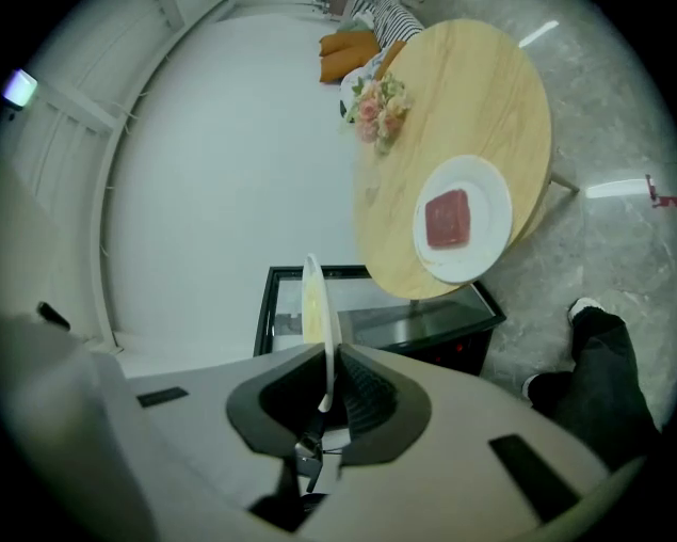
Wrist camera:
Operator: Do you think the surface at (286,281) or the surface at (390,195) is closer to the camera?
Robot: The surface at (390,195).
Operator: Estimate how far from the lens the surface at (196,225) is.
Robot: About 32.7 inches.
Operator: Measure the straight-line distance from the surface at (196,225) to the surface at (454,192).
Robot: About 50.4 inches.
